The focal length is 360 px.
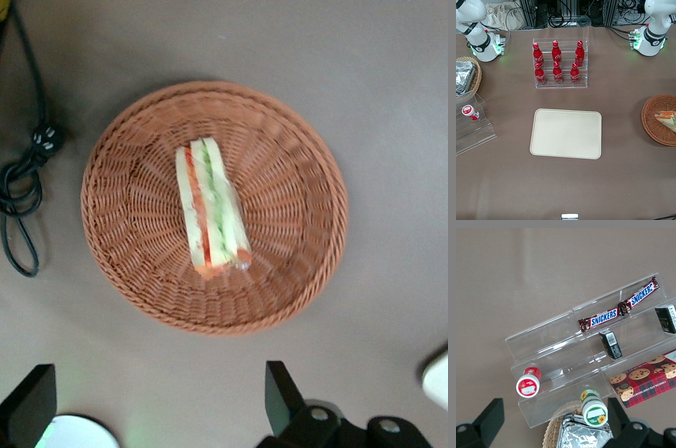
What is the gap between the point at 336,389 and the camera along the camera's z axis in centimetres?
52.6

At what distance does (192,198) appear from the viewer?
1.205 feet

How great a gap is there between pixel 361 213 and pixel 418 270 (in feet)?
0.345

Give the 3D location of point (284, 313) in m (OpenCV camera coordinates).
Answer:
(0.070, 0.104, 0.423)

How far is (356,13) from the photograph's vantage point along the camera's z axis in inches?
14.18

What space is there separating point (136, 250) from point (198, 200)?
140 mm

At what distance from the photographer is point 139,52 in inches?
15.45

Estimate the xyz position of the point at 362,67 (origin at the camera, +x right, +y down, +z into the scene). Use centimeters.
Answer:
(14.2, -16.0, 37.6)

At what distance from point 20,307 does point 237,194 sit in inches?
15.03

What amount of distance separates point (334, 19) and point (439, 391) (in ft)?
1.620

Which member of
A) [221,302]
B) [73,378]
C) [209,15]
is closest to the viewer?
[209,15]

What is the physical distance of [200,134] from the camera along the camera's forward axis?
406 millimetres

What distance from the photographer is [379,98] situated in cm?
38.4

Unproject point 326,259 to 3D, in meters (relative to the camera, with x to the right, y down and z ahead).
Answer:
(0.110, 0.039, 0.396)

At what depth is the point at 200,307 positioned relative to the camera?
46.0cm

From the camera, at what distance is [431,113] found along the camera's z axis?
1.261ft

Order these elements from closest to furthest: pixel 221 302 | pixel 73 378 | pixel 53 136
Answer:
pixel 53 136 → pixel 221 302 → pixel 73 378

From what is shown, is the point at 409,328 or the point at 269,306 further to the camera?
the point at 409,328

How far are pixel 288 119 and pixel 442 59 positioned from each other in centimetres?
16.7

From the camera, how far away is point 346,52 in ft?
1.224

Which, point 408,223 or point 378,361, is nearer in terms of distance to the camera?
point 408,223

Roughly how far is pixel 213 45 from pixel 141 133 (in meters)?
0.120

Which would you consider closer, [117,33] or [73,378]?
[117,33]
